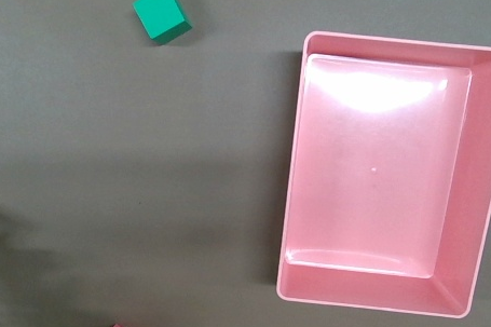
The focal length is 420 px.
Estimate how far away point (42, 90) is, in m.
0.59
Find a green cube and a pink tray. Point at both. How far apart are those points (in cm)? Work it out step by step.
Green cube: pixel (162, 16), depth ~ 51.0 cm
Pink tray: pixel (399, 140), depth ~ 57.3 cm
Offset across the image ~ 34.4 cm
Depth offset = 57.3 - 51.0 = 6.3 cm
Distance = sqrt(offset across the image**2 + depth offset**2) = sqrt(34.4**2 + 6.3**2) = 35.0 cm
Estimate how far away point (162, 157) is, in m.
0.60
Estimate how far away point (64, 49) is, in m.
0.57
